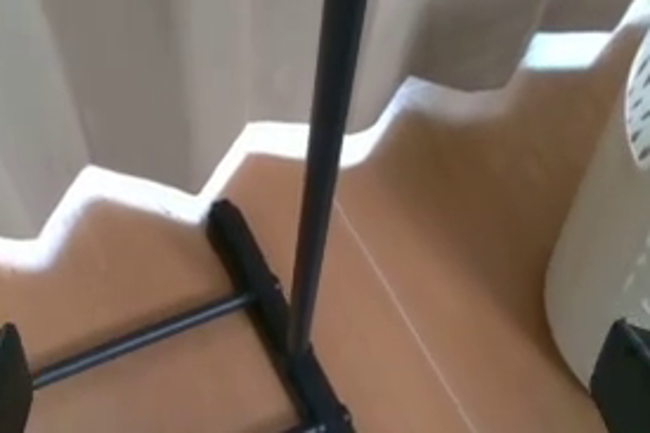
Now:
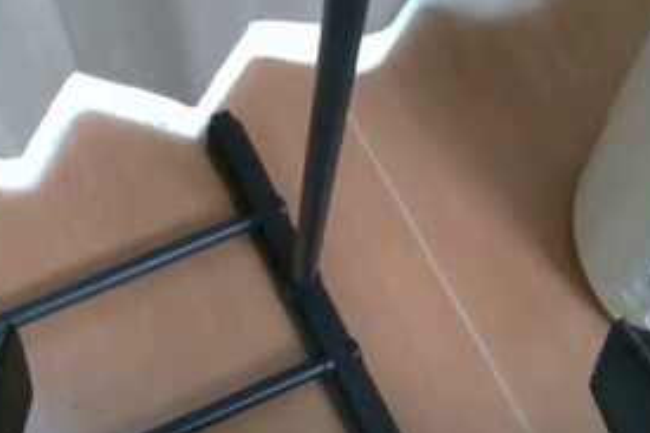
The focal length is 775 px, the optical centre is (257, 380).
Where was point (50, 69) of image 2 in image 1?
[66, 159]
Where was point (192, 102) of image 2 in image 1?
[195, 192]
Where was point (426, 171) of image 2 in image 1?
[408, 255]
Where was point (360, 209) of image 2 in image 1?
[348, 288]
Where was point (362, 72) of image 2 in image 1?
[348, 165]
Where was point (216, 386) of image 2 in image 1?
out of view
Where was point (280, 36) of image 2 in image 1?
[274, 135]
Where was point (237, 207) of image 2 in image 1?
[235, 284]
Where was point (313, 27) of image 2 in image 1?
[303, 128]
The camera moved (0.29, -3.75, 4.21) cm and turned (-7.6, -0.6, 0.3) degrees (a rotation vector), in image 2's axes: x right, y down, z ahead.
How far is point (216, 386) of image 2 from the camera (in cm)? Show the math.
In image 1: out of view, so can't triangulate
Depth by eye ≈ 70.0 cm
